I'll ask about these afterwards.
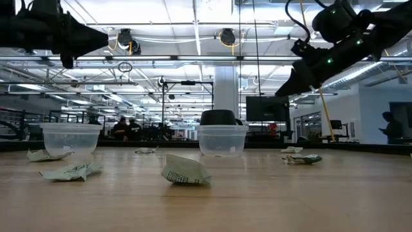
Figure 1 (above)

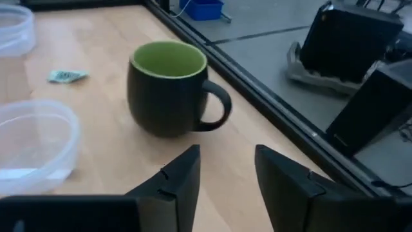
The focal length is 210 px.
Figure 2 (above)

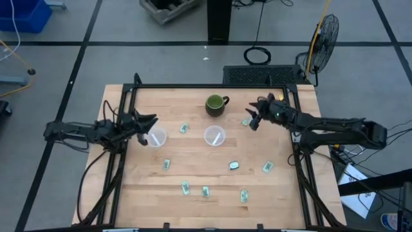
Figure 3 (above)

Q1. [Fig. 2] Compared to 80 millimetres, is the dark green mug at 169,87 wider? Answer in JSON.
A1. {"value": true}

